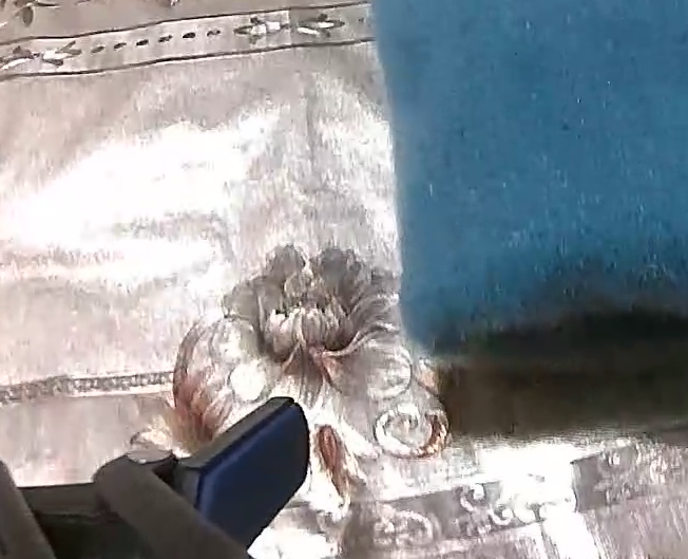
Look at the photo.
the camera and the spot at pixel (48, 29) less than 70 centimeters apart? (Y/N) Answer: Y
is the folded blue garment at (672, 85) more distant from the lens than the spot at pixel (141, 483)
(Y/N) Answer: Y
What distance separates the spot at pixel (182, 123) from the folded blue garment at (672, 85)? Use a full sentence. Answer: Measured point to point, the spot at pixel (182, 123) and the folded blue garment at (672, 85) are 170 millimeters apart.
